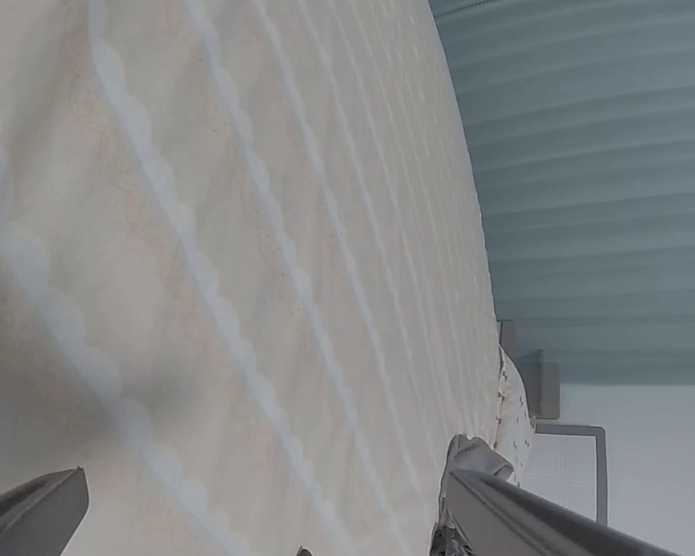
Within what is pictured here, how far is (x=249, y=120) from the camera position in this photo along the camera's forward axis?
0.769 feet

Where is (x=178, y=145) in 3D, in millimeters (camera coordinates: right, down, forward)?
(-85, -70, 181)

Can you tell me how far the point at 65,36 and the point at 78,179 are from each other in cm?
6.5

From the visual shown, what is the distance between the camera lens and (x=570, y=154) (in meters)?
1.34

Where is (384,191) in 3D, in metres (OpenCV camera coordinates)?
(0.044, -0.099, 0.445)

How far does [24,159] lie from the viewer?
0.11 m

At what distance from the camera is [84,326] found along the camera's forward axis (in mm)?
130

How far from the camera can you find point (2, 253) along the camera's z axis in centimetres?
10.1

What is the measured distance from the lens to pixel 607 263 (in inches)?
58.52

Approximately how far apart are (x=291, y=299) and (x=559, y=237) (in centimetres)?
155.2

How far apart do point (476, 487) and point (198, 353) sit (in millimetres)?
149

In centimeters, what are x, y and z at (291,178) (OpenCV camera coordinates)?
(-3.9, -7.3, 27.5)

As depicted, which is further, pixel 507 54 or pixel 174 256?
pixel 507 54

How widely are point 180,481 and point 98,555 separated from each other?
0.180 ft

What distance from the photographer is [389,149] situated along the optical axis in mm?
478

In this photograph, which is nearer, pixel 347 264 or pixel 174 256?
pixel 174 256

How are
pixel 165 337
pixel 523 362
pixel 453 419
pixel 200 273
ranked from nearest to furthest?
pixel 165 337 → pixel 200 273 → pixel 453 419 → pixel 523 362

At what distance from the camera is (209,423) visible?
189 millimetres

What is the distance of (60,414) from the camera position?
117mm

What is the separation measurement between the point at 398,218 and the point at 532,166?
3.899 ft

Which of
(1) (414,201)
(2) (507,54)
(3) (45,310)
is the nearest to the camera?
(3) (45,310)

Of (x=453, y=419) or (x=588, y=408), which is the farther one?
(x=588, y=408)

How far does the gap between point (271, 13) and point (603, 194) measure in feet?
4.96
